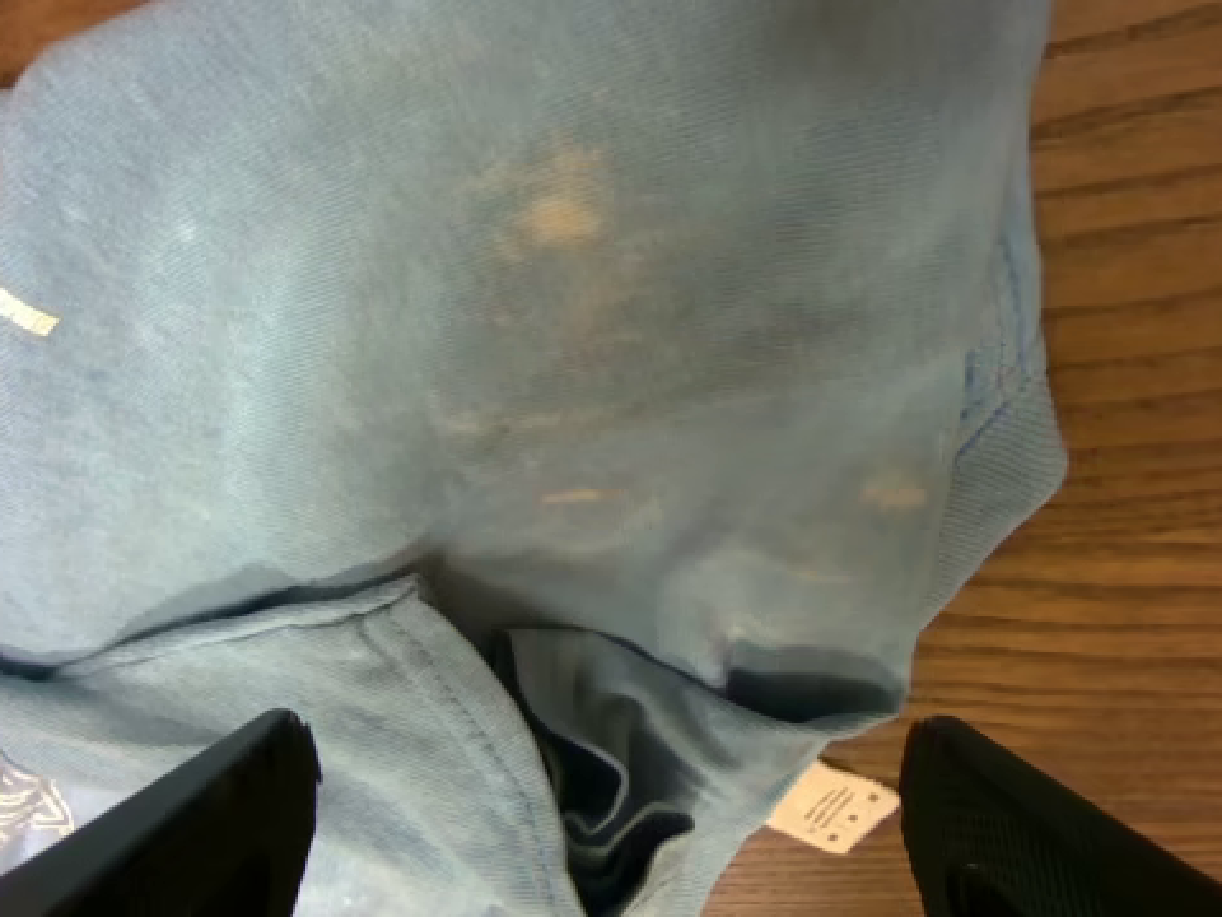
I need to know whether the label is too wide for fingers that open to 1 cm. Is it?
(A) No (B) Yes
B
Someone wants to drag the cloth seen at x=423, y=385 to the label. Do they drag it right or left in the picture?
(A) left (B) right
B
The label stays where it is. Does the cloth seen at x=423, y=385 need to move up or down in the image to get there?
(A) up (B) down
B
